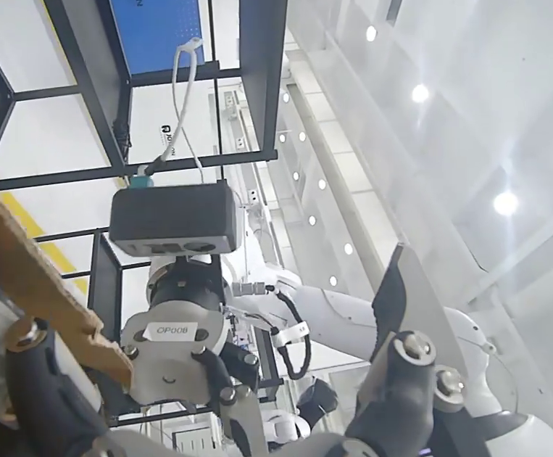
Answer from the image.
The spot at (125,442) and the spot at (286,104): which of them is farther from the lens? the spot at (286,104)
How far is the spot at (286,104) away from the spot at (367,178)? A rough figure will do. 203 centimetres
Camera-to-spot at (481,298) range? A rough figure will do. 513 centimetres
dist the spot at (481,298) to the spot at (356,173)? A rough figure will do. 259 centimetres
